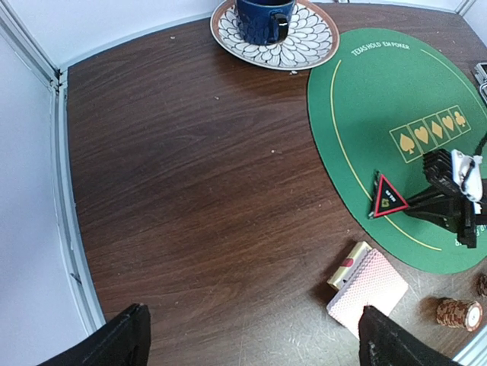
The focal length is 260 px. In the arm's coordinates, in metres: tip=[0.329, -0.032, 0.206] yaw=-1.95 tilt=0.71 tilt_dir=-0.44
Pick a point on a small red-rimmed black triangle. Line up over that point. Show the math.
Small red-rimmed black triangle: pixel (389, 202)
Going straight down, the gripper lands at: (244, 285)
Offset right in the picture ≈ 0.193 m
Offset up in the picture ≈ 0.097 m
Picture right, in the arm's axes = (cos(yaw), sin(yaw)) = (cos(-1.95), sin(-1.95)) = (-0.370, -0.929)
Picture up, in the arm's axes = (-sin(yaw), cos(yaw)) = (0.929, -0.370)
Move = offset right · picture right + offset up · picture up = 0.193 · (-0.370, -0.929) + 0.097 · (0.929, -0.370) = (0.019, -0.215) m
New position = tip + move = (0.329, -0.032) + (0.019, -0.215) = (0.348, -0.247) m
Length of the move = √(0.019² + (-0.215)²) = 0.216 m
Already lined up (within 0.02 m)? 0.216 ≥ 0.02, so no
